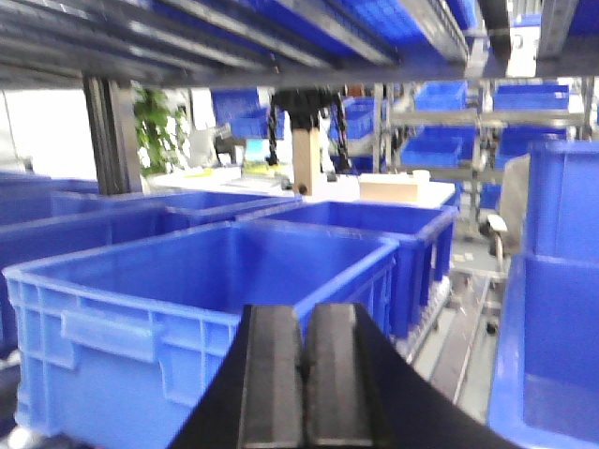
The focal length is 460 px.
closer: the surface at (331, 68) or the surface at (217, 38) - The surface at (217, 38).
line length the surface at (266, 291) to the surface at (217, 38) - 48.5 centimetres.
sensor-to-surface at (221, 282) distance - 76.9 centimetres.
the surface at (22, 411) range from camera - 45.0 centimetres.
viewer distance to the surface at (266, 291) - 77.4 centimetres.
